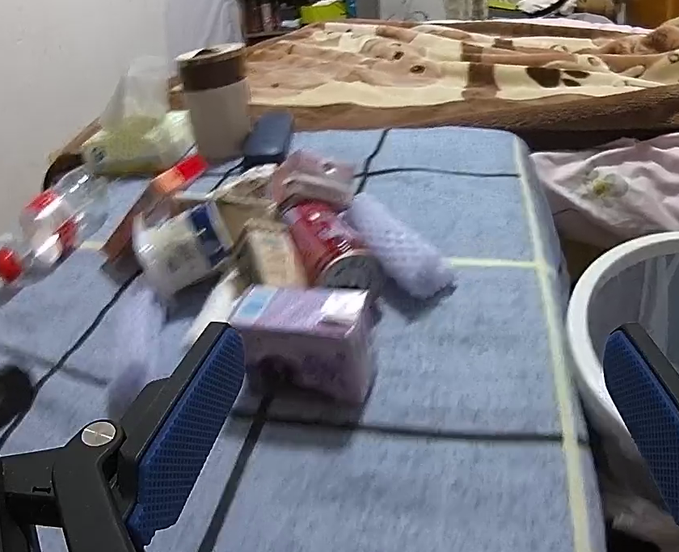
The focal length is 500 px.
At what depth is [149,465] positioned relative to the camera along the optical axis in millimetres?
79

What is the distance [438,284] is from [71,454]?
0.274 m

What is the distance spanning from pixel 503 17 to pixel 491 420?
2.523 metres

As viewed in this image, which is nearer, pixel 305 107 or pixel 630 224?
pixel 630 224

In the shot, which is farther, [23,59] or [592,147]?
[23,59]

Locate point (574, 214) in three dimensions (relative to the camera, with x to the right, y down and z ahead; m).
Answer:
(0.317, -0.078, 0.619)

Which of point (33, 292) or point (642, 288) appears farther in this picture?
point (33, 292)

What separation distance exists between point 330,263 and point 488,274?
11.6 cm

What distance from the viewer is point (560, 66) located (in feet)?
3.115

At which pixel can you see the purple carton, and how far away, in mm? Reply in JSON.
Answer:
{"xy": [310, 337], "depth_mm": 244}

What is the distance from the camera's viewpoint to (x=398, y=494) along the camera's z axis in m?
0.215

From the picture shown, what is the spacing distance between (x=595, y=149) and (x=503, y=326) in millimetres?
483

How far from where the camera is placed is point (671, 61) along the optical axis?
0.845 m

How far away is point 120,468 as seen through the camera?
77 mm

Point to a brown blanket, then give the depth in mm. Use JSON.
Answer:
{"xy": [592, 83], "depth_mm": 875}

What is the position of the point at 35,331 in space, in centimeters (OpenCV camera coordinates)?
(-24.6, 5.4, 34.7)

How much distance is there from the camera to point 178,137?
2.016ft

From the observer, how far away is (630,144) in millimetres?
622

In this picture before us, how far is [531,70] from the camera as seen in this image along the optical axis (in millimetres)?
937
